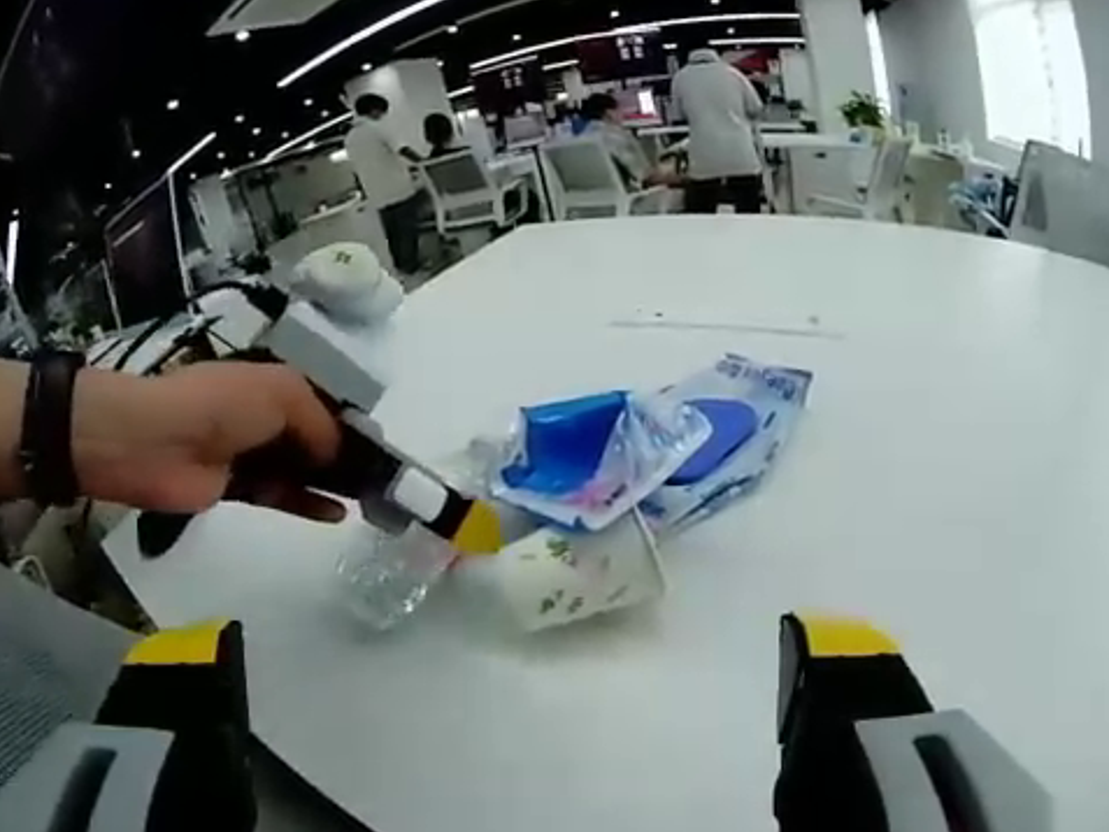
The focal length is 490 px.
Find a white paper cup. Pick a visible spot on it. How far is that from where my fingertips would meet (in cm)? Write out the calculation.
Where the fingertips would meet: pixel (549, 617), depth ~ 12.8 cm
White paper cup: pixel (554, 577), depth ~ 24.1 cm
Ahead = object depth - fingertip depth = 24.1 - 12.8 = 11.3 cm
Right of the fingertips ~ 1.2 cm
Down from the fingertips ~ 2.7 cm
Total distance = sqrt(ahead**2 + right**2 + down**2) = sqrt(11.3**2 + 1.2**2 + 2.7**2) = 11.7 cm
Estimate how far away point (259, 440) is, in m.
0.211
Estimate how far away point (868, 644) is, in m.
0.073
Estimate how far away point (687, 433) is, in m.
0.256
